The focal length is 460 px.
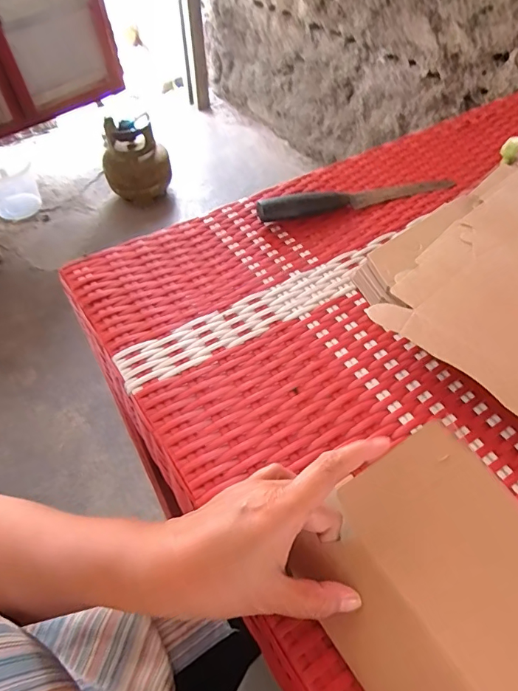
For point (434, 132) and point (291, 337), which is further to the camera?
point (434, 132)

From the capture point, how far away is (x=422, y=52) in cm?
142.8

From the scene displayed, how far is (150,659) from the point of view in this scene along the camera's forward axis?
393 millimetres

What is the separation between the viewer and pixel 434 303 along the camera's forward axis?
390mm

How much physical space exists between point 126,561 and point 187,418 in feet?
0.411

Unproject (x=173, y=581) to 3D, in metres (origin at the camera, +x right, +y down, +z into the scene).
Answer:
(-0.046, 0.127, 0.244)

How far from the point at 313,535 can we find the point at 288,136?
2.120 meters

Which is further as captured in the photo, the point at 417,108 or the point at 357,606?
the point at 417,108

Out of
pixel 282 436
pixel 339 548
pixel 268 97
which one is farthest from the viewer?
pixel 268 97

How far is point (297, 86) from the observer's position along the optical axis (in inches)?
74.47

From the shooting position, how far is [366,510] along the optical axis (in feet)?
0.933

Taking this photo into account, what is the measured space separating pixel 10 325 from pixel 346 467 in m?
1.390

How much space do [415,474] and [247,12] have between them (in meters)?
2.469

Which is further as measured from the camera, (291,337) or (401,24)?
(401,24)

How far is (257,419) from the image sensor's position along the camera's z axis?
1.171ft

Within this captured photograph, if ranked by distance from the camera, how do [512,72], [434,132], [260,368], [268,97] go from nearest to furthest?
[260,368]
[434,132]
[512,72]
[268,97]

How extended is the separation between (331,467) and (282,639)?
10.6 centimetres

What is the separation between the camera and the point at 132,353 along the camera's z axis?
0.395 metres

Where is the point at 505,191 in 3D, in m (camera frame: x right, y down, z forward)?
(0.267, -0.166, 0.492)

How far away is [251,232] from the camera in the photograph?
50.8cm

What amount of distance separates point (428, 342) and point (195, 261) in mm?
244

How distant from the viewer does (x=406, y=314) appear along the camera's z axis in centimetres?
38.3

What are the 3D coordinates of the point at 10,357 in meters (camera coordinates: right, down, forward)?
(-0.713, 0.035, 1.306)
